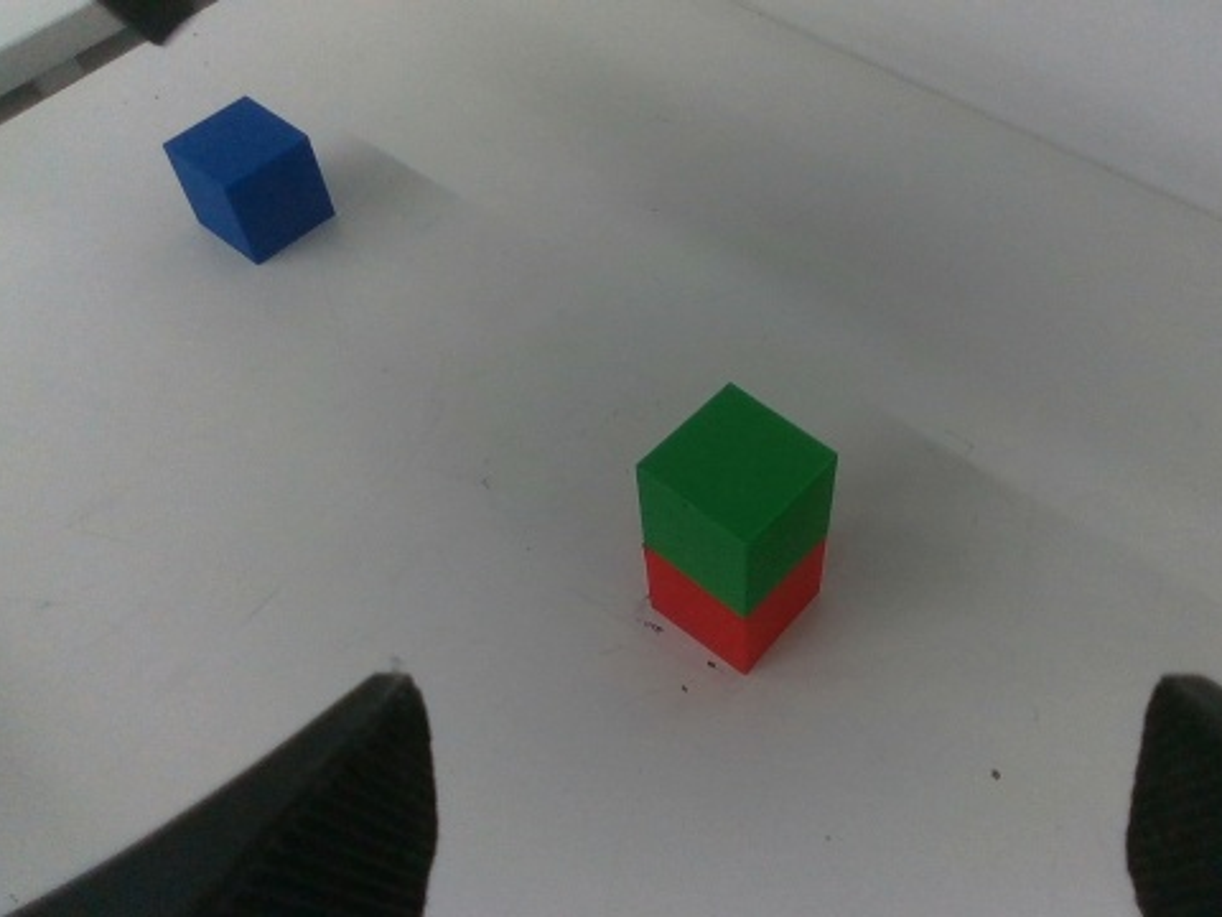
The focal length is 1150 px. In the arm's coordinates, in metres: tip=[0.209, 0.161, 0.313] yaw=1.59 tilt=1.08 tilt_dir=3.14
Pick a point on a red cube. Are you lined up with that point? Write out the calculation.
Red cube: at (726, 612)
Going straight down, the gripper lands: below the picture
Gap right in the picture ~ 0.004 m
Gap up in the picture ~ 0.188 m
Picture right, in the arm's axes = (cos(yaw), sin(yaw)) = (cos(1.59), sin(1.59)) = (-0.019, 1.000)
Picture up, in the arm's axes = (-sin(yaw), cos(yaw)) = (-1.000, -0.019)
Move = gap right * picture right + gap up * picture up = 0.004 * (-0.019, 1.000) + 0.188 * (-1.000, -0.019) = (-0.188, 0.000) m
Goal = tip + move = (0.209, 0.161) + (-0.188, 0.000) = (0.021, 0.161) m
Length of the move = sqrt((-0.188)**2 + 0.000**2) = 0.188 m
Lined up (within 0.02 m)? 0.188 >= 0.02, so no
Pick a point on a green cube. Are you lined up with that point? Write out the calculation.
Green cube: at (734, 480)
Going straight down, the gripper lands: below the picture
Gap right in the picture ~ 0.005 m
Gap up in the picture ~ 0.199 m
Picture right, in the arm's axes = (cos(yaw), sin(yaw)) = (cos(1.59), sin(1.59)) = (-0.019, 1.000)
Picture up, in the arm's axes = (-sin(yaw), cos(yaw)) = (-1.000, -0.019)
Move = gap right * picture right + gap up * picture up = 0.005 * (-0.019, 1.000) + 0.199 * (-1.000, -0.019) = (-0.199, 0.001) m
Goal = tip + move = (0.209, 0.161) + (-0.199, 0.001) = (0.010, 0.162) m
Length of the move = sqrt((-0.199)**2 + 0.001**2) = 0.199 m
Lined up (within 0.02 m)? 0.199 >= 0.02, so no
